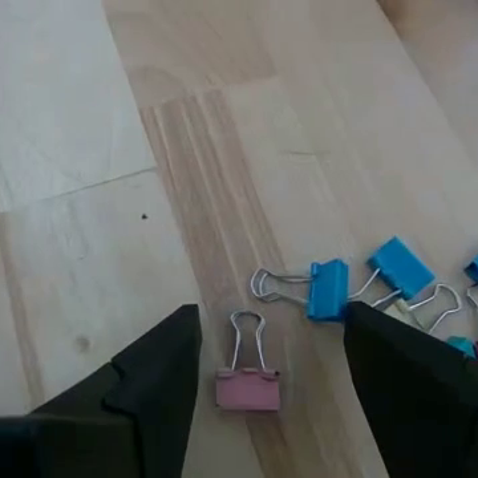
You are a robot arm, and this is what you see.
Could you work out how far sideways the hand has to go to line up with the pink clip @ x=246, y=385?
0.6cm to the left.

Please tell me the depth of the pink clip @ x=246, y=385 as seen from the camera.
Approx. 10.6cm.

